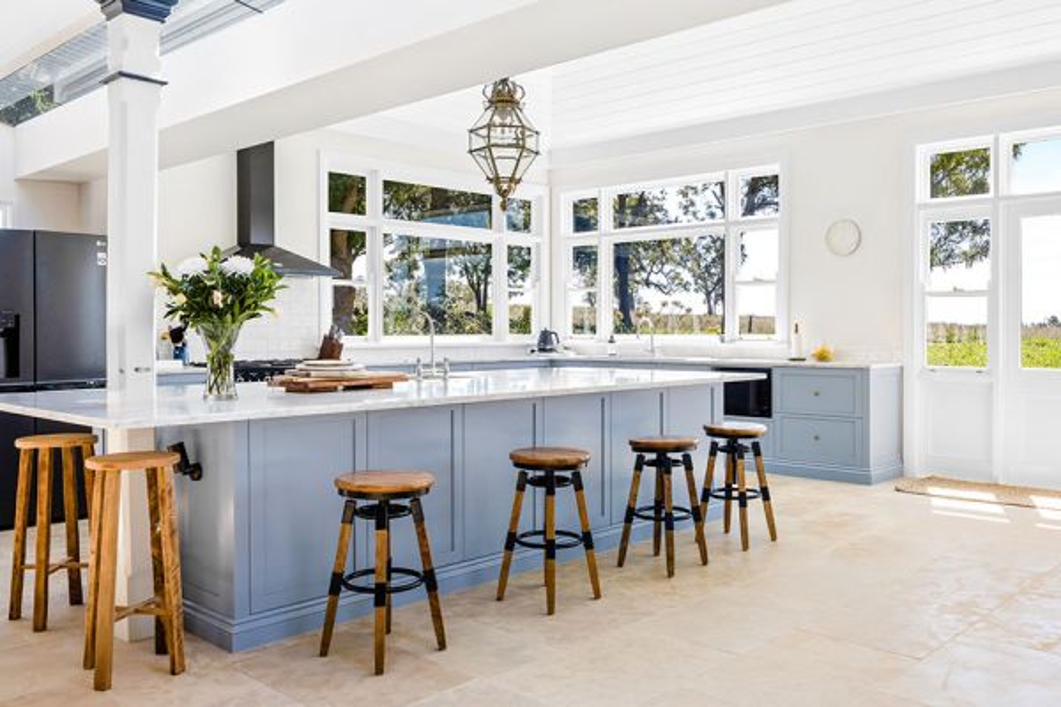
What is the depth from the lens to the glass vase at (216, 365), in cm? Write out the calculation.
Edges: (220, 323), (220, 399)
Physical span parallel to the image plane ≈ 31.4 cm
Span in the image = 399 − 323 = 76 px
Focal length ≈ 900 px
Depth = focal length × physical span ÷ span in the image = 900 × 31.4 ÷ 76 = 371.8 cm
